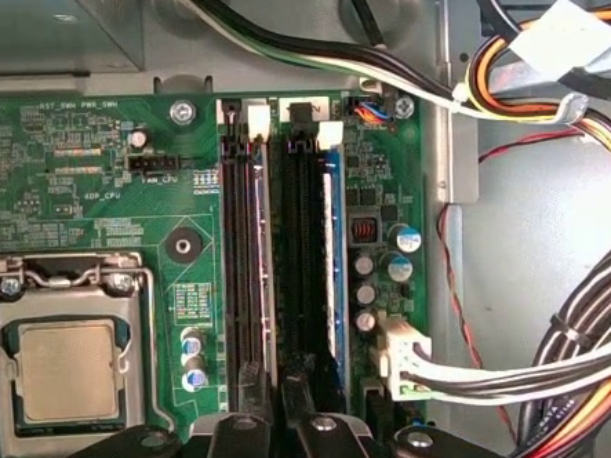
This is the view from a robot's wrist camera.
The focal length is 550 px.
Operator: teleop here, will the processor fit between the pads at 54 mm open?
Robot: Yep
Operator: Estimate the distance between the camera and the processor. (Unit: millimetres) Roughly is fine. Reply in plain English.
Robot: The processor appears at a camera distance of 173 mm.
